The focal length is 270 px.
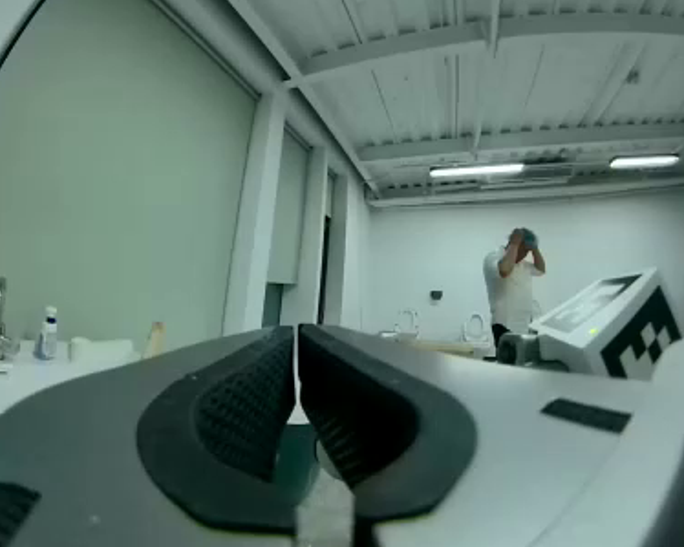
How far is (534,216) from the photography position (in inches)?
153.06

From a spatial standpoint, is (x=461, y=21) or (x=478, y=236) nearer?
(x=461, y=21)

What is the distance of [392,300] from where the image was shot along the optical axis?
4307 mm

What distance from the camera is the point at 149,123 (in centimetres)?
95.9

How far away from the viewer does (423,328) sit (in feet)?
13.666

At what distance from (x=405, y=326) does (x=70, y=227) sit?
12.819 ft

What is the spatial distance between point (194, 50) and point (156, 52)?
313mm

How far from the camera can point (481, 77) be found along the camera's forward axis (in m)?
1.856

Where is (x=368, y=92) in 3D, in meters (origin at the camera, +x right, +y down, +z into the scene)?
(0.291, -1.598, 2.130)

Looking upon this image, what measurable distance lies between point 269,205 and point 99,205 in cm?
108.0

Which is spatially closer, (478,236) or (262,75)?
(262,75)

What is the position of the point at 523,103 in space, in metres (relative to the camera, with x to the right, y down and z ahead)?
(1.847, -1.504, 2.145)

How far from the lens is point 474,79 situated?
1.895 m

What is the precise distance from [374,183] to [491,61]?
2.418 meters

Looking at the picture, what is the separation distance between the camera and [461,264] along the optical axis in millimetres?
4132

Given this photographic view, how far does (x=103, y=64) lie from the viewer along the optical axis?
25.94 inches

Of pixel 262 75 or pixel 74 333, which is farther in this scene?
pixel 262 75

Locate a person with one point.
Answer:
(513, 288)

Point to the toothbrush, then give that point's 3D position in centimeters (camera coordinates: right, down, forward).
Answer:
[154,335], at (-57.6, 22.7, 77.0)
